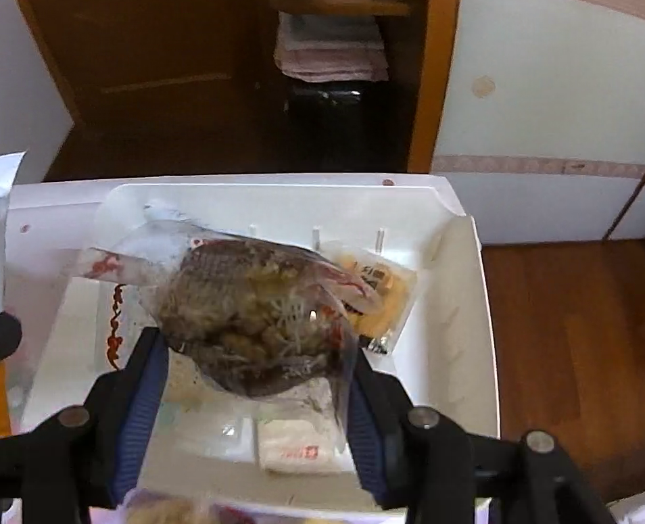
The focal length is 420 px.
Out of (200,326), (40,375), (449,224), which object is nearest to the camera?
(200,326)

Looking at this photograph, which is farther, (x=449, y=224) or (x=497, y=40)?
(x=497, y=40)

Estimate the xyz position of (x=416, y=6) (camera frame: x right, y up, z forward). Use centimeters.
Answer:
(19.3, 45.7, 64.3)

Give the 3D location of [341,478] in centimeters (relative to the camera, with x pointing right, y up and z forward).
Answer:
(2.0, -16.6, 28.8)

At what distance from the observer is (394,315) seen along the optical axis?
1.044ft

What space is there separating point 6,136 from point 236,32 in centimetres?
89.0

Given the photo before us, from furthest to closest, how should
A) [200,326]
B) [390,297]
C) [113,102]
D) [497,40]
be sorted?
[113,102], [497,40], [390,297], [200,326]

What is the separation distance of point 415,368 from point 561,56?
725 mm

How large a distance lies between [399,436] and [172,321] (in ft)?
0.22

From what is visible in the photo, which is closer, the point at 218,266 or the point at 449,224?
the point at 218,266

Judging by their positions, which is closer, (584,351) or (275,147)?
(584,351)

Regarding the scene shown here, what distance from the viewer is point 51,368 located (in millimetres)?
251

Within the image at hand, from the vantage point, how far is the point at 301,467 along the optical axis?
11.18 inches

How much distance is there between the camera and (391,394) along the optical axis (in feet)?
0.30

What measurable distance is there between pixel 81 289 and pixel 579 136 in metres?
1.05

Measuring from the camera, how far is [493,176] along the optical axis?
38.12 inches

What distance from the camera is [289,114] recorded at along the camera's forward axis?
3.582ft

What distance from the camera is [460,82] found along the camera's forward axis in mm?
736

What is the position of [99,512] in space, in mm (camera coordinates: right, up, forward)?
(-172, -215, 261)

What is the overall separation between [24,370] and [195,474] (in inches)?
8.24

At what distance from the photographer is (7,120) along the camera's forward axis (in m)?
1.05

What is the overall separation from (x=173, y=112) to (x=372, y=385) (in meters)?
1.64

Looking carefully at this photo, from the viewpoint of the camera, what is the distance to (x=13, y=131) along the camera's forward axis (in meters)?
1.09
